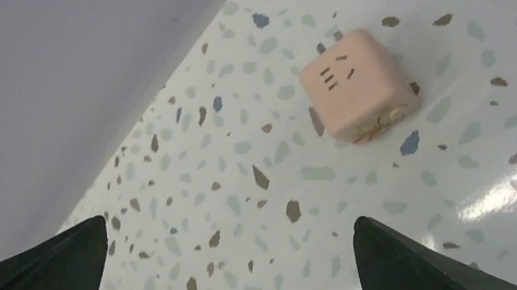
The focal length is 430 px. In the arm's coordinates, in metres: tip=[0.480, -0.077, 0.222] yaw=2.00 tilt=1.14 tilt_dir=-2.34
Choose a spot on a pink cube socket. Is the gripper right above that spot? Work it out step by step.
Pink cube socket: at (359, 91)
Going straight down, the gripper lands at: (409, 231)
Offset right in the picture ≈ -0.009 m
Offset up in the picture ≈ 0.092 m
Picture right, in the arm's axes = (cos(yaw), sin(yaw)) = (cos(2.00), sin(2.00)) = (-0.416, 0.909)
Picture up, in the arm's axes = (-sin(yaw), cos(yaw)) = (-0.909, -0.416)
Move = offset right × picture right + offset up × picture up = -0.009 × (-0.416, 0.909) + 0.092 × (-0.909, -0.416) = (-0.080, -0.046) m
New position = tip + move = (0.480, -0.077) + (-0.080, -0.046) = (0.400, -0.123) m
Distance to move = √((-0.080)² + (-0.046)²) = 0.092 m
Lined up (within 0.02 m)? 0.092 ≥ 0.02, so no
